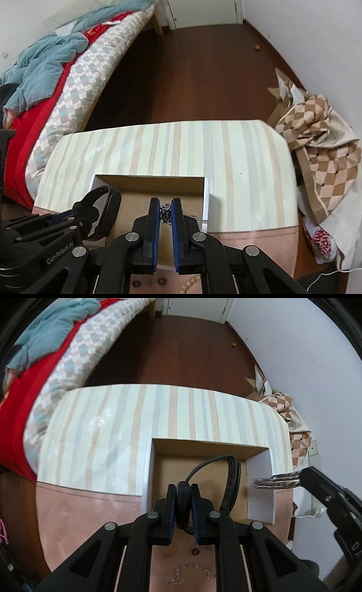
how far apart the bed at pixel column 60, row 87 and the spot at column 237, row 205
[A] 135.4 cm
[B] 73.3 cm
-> [B] 73.3 cm
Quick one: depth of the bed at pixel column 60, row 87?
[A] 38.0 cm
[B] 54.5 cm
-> [B] 54.5 cm
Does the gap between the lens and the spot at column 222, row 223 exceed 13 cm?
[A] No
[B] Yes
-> [B] Yes
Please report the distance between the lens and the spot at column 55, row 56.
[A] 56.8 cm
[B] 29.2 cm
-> [A] 56.8 cm
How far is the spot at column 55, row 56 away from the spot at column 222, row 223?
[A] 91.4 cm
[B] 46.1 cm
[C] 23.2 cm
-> [A] 91.4 cm
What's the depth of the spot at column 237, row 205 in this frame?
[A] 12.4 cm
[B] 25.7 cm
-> [B] 25.7 cm
